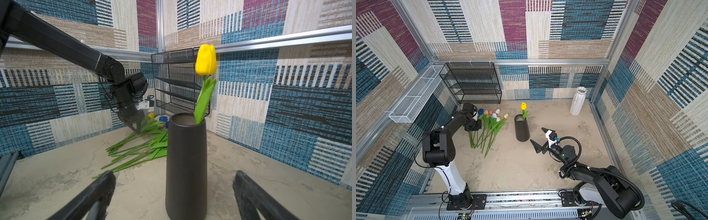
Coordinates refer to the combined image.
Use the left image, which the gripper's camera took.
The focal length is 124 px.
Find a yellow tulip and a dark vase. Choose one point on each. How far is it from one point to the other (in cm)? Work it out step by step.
Yellow tulip: at (206, 60), depth ≈ 18.1 cm
Dark vase: at (186, 161), depth ≈ 22.2 cm
Gap in the image plane ≈ 15.8 cm
Depth gap = 22.2 − 18.1 = 4.1 cm
Total distance = √(gap in the image plane² + depth gap²) = √(15.8² + 4.1²) = 16.3 cm
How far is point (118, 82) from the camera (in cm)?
39.1
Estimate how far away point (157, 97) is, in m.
0.897
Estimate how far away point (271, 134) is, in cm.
48.5
